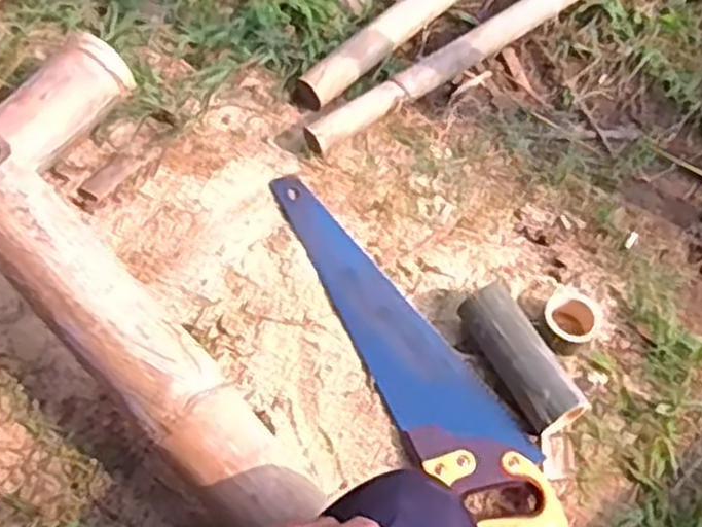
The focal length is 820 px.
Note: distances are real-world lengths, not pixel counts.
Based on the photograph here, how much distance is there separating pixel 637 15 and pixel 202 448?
881 millimetres

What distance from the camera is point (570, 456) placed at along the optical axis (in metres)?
0.88

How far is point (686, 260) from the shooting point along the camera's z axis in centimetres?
102.3

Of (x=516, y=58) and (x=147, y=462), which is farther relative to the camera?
(x=516, y=58)

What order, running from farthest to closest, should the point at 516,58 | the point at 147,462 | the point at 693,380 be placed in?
1. the point at 516,58
2. the point at 693,380
3. the point at 147,462

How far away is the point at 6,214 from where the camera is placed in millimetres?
777

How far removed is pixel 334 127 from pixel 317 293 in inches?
8.62

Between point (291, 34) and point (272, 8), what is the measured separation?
0.05 meters

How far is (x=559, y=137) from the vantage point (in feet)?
3.66

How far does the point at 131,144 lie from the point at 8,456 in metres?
0.39

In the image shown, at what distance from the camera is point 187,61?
3.659ft

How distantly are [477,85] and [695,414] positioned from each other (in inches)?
20.31

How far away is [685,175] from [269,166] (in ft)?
1.80

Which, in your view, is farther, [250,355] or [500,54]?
[500,54]

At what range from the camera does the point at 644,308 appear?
97.4 centimetres

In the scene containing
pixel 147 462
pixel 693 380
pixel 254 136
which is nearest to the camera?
pixel 147 462

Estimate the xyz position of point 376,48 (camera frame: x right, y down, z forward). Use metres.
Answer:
(0.035, -0.289, 1.114)

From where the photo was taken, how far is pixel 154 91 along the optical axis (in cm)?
106.1

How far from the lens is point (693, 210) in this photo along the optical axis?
1063 mm

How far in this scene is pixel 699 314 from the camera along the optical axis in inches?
38.70

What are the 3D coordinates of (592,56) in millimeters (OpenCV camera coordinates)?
(344, -295, 1174)

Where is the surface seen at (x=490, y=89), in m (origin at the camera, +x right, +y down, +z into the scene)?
(0.194, -0.242, 1.143)
